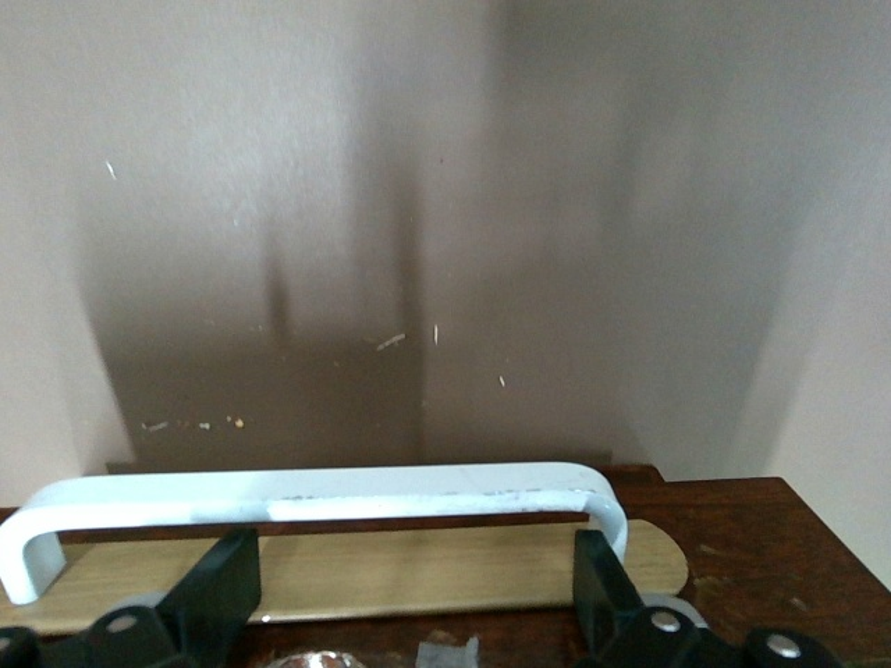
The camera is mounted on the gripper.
In the photo, the handle is found to the left of the gripper.
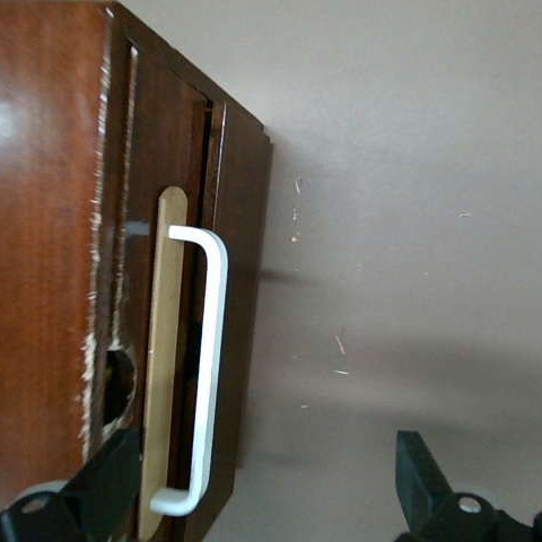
In the photo, the white loop handle is found to the left of the gripper.
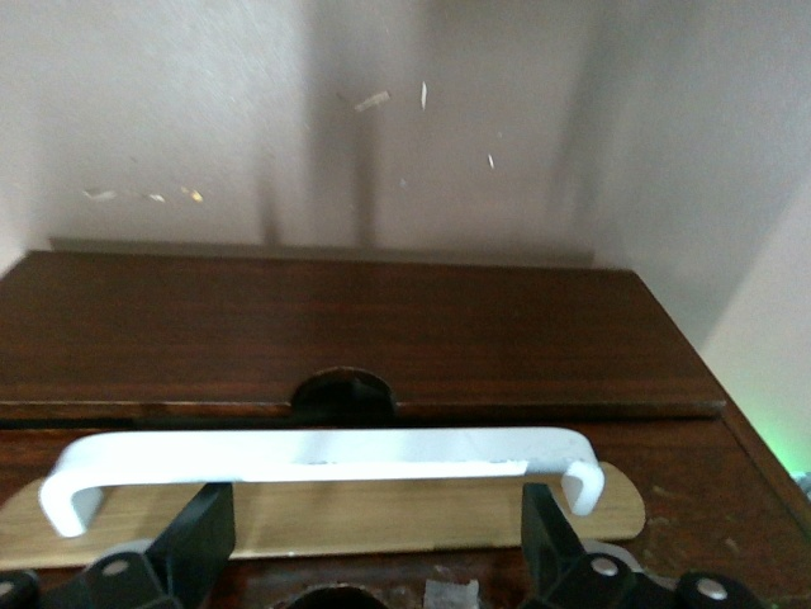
In the photo, the handle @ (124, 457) is found to the left of the gripper.
